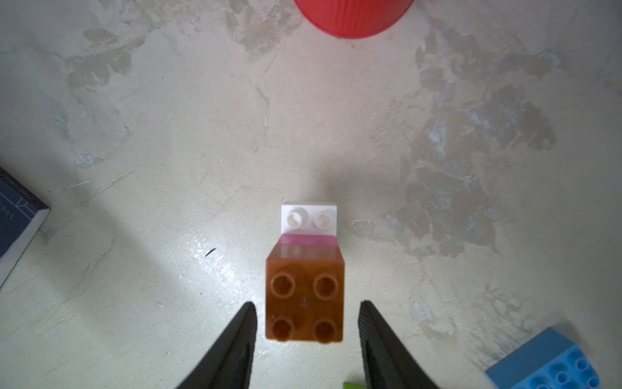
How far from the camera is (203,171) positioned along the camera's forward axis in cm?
18.6

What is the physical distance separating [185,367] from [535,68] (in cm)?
37.7

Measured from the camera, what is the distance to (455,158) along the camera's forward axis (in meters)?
0.18

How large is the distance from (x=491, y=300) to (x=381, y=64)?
20.4 cm

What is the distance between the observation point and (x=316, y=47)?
0.18 metres

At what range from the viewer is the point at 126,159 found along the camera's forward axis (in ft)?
0.62

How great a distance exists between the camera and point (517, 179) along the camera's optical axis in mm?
177

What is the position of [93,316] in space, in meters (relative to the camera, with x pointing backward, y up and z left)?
(-0.196, -0.104, 0.192)

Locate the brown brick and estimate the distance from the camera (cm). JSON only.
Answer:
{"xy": [305, 295], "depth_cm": 8.6}

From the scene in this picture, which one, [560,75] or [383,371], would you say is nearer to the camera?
[383,371]

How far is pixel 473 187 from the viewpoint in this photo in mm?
179

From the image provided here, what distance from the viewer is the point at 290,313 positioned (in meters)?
0.09

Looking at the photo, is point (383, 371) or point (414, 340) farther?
point (414, 340)

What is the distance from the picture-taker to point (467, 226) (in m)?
0.18

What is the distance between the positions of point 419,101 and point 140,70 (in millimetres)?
233

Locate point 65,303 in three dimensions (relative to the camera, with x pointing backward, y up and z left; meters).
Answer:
(-0.197, -0.093, 0.217)

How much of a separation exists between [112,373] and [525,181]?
1.281 ft
